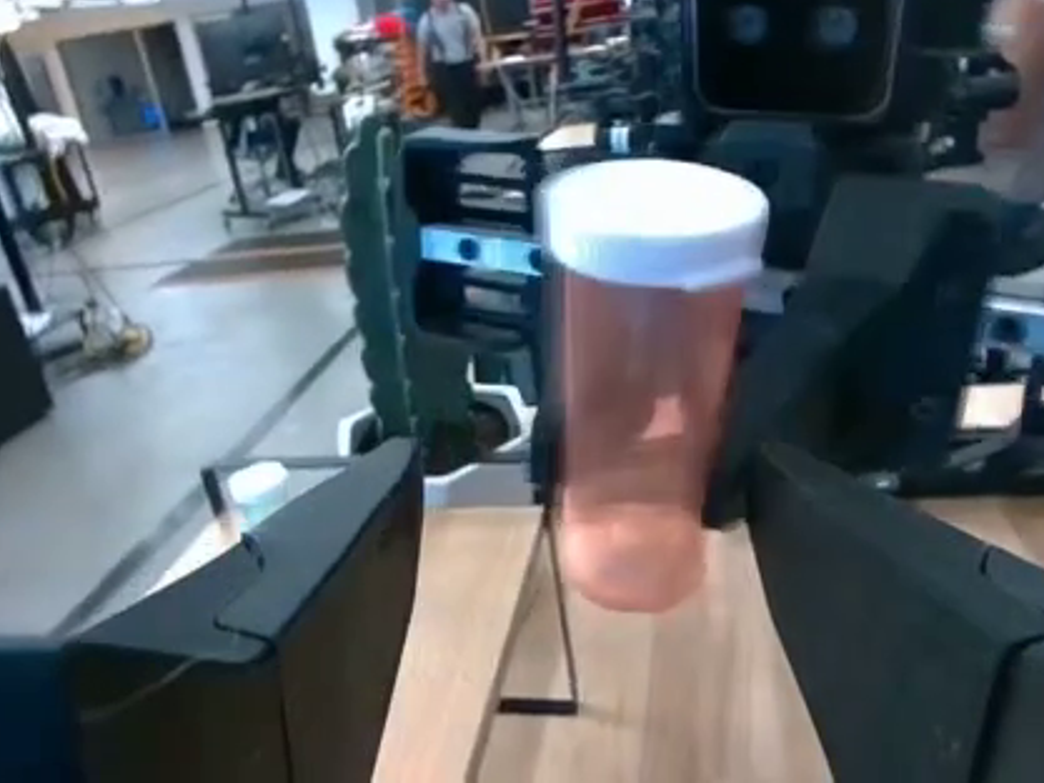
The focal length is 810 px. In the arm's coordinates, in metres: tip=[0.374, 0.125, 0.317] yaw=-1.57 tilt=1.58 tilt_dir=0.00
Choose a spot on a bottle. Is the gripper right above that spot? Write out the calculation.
Bottle: at (634, 424)
Spot straight below the gripper: below the image
Error right in the image ≈ 0.006 m
Error up in the image ≈ 0.006 m
Image right, in the arm's axes = (cos(yaw), sin(yaw)) = (cos(-1.57), sin(-1.57)) = (0.001, -1.000)
Image up, in the arm's axes = (-sin(yaw), cos(yaw)) = (1.000, 0.001)
Move = error right × image right + error up × image up = 0.006 × (0.001, -1.000) + 0.006 × (1.000, 0.001) = (0.006, -0.006) m
New position = tip + move = (0.374, 0.125) + (0.006, -0.006) = (0.380, 0.119) m
Length of the move = √(0.006² + (-0.006)²) = 0.008 m
Lined up (within 0.02 m)? 0.008 < 0.02, so yes
